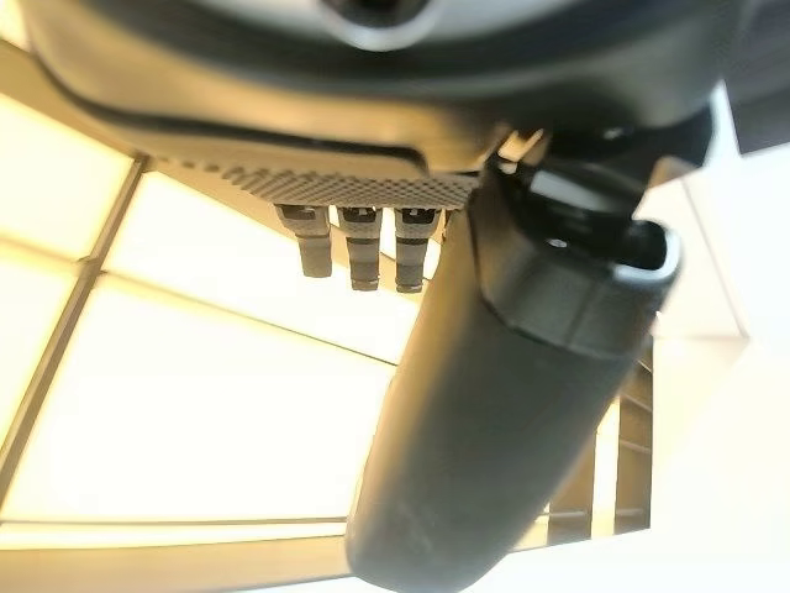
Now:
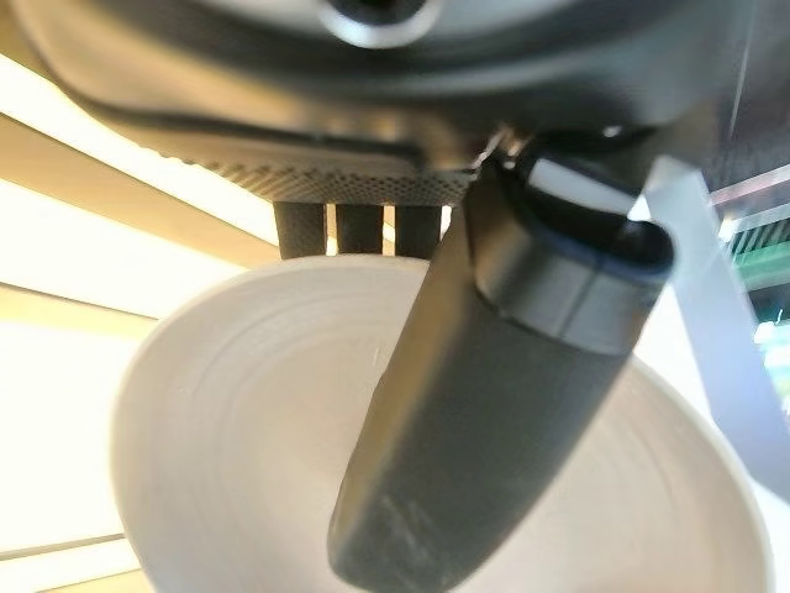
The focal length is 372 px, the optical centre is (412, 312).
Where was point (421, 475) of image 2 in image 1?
moved
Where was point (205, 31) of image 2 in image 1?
on the gripper
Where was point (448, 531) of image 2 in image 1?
moved
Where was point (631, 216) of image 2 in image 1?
on the gripper
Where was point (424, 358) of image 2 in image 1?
moved
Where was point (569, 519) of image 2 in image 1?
out of view
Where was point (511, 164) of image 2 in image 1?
on the gripper
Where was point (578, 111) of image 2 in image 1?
on the gripper
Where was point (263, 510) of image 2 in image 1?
out of view
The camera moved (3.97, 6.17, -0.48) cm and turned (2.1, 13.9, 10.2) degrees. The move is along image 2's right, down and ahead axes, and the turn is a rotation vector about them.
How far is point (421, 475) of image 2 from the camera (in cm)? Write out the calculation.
In image 1: it moved, so can't triangulate
Estimated depth ≈ 7.7 cm
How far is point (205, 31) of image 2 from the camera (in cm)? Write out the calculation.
In image 1: it moves with the camera, so can't triangulate
Estimated depth ≈ 4.1 cm
